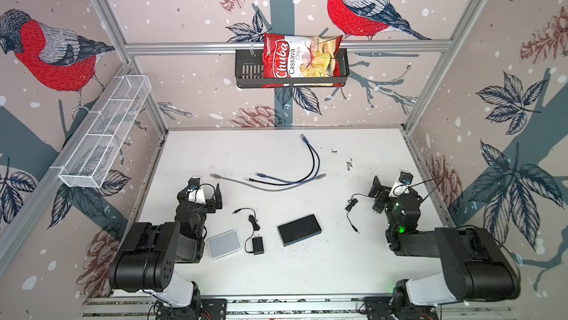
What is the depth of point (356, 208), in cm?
96.9
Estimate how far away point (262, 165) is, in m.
1.109
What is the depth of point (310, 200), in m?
0.988
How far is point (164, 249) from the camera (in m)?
0.473
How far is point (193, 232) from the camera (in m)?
0.710
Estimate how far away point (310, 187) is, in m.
1.024
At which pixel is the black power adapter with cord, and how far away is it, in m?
(257, 241), 0.866 m
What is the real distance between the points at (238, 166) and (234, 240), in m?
0.330
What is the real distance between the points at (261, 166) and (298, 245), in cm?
37.6
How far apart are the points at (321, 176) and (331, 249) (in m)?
0.297
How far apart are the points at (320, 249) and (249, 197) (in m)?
0.323
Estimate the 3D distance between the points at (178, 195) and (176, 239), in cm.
33.4
